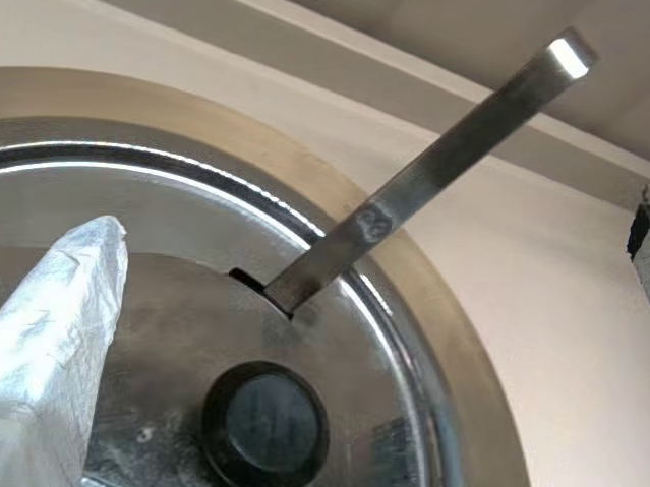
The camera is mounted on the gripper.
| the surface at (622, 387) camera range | 32.4 cm |
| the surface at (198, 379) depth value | 22.4 cm |
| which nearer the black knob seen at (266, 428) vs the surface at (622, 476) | the black knob seen at (266, 428) |
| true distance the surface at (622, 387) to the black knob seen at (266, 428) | 20.5 cm |
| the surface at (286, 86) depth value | 31.7 cm |
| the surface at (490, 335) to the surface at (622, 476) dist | 8.8 cm |
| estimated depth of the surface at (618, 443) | 30.4 cm |
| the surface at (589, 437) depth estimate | 29.8 cm |
